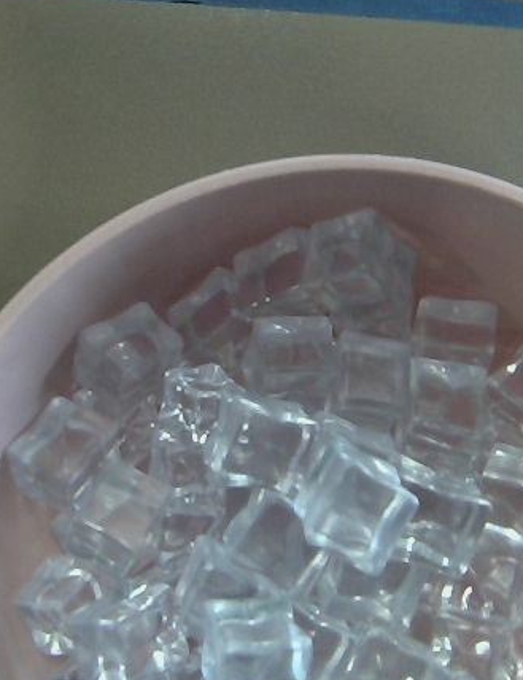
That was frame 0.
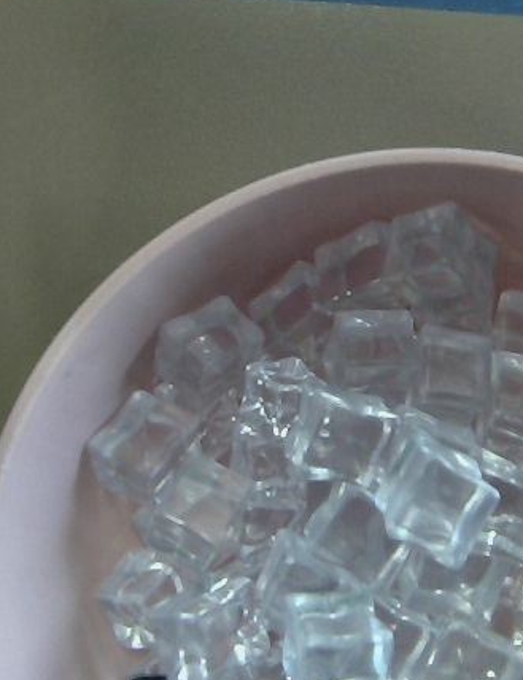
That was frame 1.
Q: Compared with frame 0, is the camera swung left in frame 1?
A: yes
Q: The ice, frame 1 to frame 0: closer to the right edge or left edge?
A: left edge
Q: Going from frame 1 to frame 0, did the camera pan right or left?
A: right
